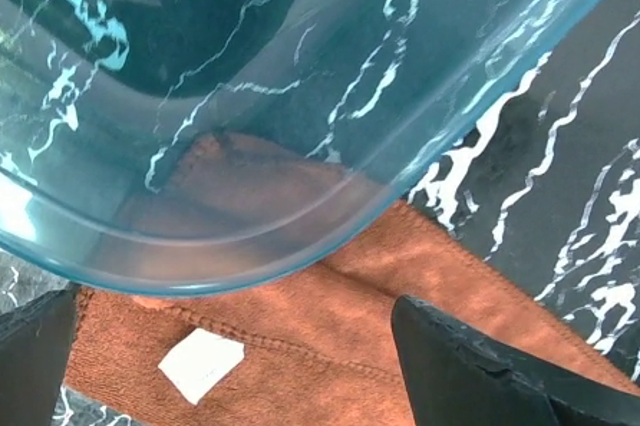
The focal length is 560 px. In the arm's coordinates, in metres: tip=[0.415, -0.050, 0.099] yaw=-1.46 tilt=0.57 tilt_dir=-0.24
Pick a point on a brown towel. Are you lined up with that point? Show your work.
Brown towel: at (310, 413)
Going straight down, the gripper lands at: (226, 293)
Offset right in the picture ~ 0.057 m
Offset up in the picture ~ -0.104 m
Picture right, in the arm's axes = (cos(yaw), sin(yaw)) = (cos(-1.46), sin(-1.46)) = (0.111, -0.994)
Picture up, in the arm's axes = (-sin(yaw), cos(yaw)) = (0.994, 0.111)
Move = offset right * picture right + offset up * picture up = 0.057 * (0.111, -0.994) + (-0.104) * (0.994, 0.111) = (-0.097, -0.068) m
New position = tip + move = (0.415, -0.050) + (-0.097, -0.068) = (0.318, -0.118) m
Distance to move = sqrt((-0.097)**2 + (-0.068)**2) = 0.118 m
Lined up (within 0.02 m)? 0.118 >= 0.02, so no
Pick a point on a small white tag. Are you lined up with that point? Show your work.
Small white tag: at (198, 363)
Going straight down, the gripper lands at: (226, 293)
Offset right in the picture ~ 0.001 m
Offset up in the picture ~ -0.063 m
Picture right, in the arm's axes = (cos(yaw), sin(yaw)) = (cos(-1.46), sin(-1.46)) = (0.111, -0.994)
Picture up, in the arm's axes = (-sin(yaw), cos(yaw)) = (0.994, 0.111)
Move = offset right * picture right + offset up * picture up = 0.001 * (0.111, -0.994) + (-0.063) * (0.994, 0.111) = (-0.063, -0.008) m
New position = tip + move = (0.415, -0.050) + (-0.063, -0.008) = (0.352, -0.058) m
Distance to move = sqrt((-0.063)**2 + (-0.008)**2) = 0.064 m
Lined up (within 0.02 m)? 0.064 >= 0.02, so no
